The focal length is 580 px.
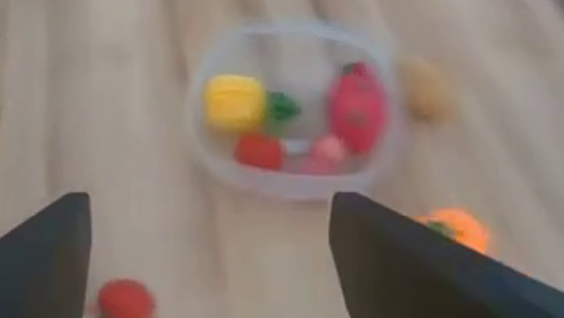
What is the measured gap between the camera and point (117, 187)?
19.18 inches

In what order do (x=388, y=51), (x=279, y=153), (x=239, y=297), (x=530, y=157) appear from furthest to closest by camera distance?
(x=388, y=51), (x=530, y=157), (x=279, y=153), (x=239, y=297)

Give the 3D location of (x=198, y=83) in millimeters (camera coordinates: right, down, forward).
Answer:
(-80, -72, 548)

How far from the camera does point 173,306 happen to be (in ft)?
1.449

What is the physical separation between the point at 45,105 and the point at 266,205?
0.231 metres

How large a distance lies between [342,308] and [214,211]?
12.1cm

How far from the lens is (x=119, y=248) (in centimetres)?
46.0

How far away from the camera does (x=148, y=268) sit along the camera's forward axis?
45.3 centimetres

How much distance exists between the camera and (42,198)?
0.476m

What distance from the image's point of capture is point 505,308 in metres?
0.071

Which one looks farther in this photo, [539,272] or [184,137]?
[184,137]

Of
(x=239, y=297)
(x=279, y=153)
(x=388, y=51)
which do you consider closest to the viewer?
(x=239, y=297)

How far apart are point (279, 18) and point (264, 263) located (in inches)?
10.24

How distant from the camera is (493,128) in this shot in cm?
54.1

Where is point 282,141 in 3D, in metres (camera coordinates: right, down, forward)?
(-0.002, -0.016, 0.515)

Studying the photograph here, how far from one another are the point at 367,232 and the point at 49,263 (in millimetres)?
48

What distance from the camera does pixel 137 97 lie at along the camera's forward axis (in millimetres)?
536

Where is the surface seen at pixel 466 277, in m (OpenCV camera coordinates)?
(0.022, 0.014, 0.078)

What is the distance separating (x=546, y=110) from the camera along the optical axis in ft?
1.820

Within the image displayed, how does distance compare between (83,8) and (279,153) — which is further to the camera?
(83,8)

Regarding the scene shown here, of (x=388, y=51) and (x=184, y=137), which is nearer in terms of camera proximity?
(x=184, y=137)

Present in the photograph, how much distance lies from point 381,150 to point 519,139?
0.116m

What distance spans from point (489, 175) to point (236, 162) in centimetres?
20.5
